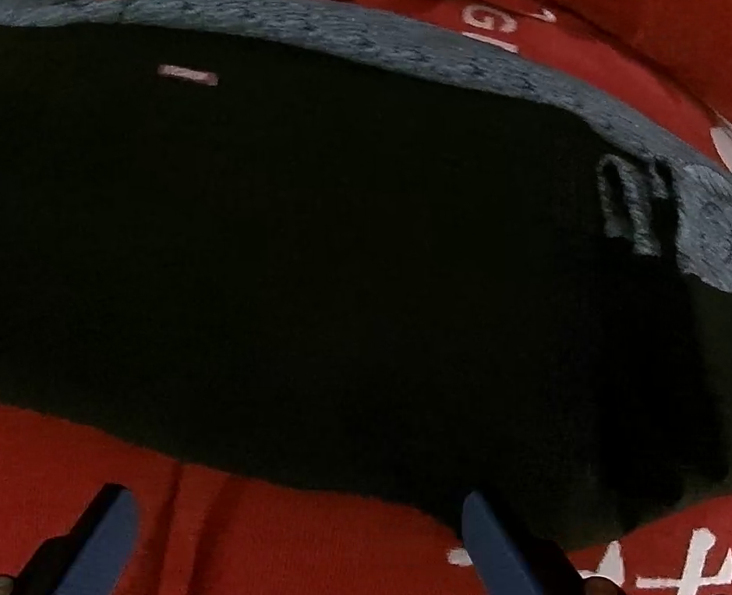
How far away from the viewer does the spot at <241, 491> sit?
Roughly 6.1 in.

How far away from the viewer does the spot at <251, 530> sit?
Roughly 6.0 in.

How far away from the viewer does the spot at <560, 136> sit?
Roughly 7.4 in.

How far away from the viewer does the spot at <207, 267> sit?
Roughly 5.8 in.

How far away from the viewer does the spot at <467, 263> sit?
Roughly 6.7 in.

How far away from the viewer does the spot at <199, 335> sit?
Roughly 5.5 in.

